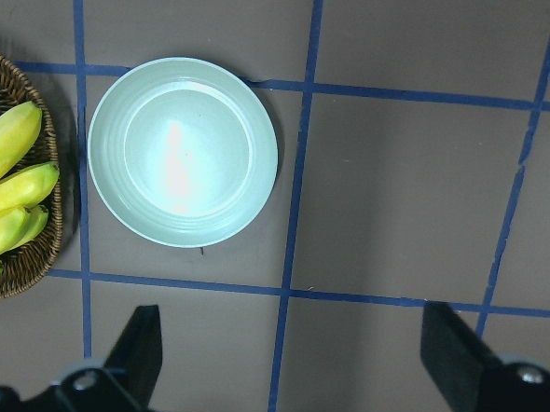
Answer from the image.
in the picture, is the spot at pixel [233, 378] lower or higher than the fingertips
lower

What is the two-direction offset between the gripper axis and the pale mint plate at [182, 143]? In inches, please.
left by 3.9 inches / up by 1.7 inches

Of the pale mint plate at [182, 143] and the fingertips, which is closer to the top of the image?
the pale mint plate at [182, 143]

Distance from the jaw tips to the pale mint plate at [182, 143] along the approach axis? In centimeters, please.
about 31.8 centimeters

